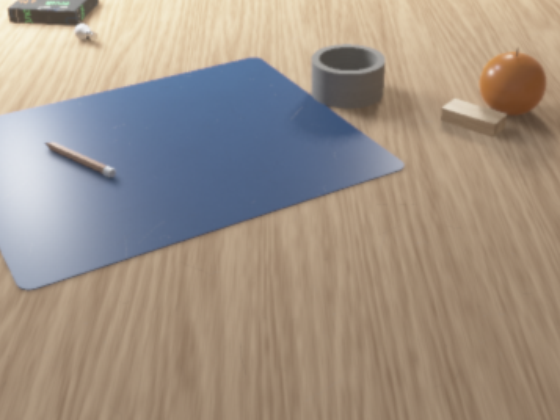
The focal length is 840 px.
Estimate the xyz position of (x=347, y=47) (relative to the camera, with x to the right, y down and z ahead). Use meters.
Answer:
(0.090, -0.215, 1.109)

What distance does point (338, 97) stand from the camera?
3.471ft

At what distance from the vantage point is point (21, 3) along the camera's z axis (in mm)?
1329

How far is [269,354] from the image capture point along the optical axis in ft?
2.294

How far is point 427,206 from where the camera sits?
879 mm

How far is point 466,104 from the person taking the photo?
1.034 metres

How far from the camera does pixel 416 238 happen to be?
83.1 cm

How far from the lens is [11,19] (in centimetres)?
132.5

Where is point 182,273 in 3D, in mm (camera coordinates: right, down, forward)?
(-90, 59, 792)

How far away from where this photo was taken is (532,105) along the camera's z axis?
1016 millimetres

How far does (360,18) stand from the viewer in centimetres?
133.0
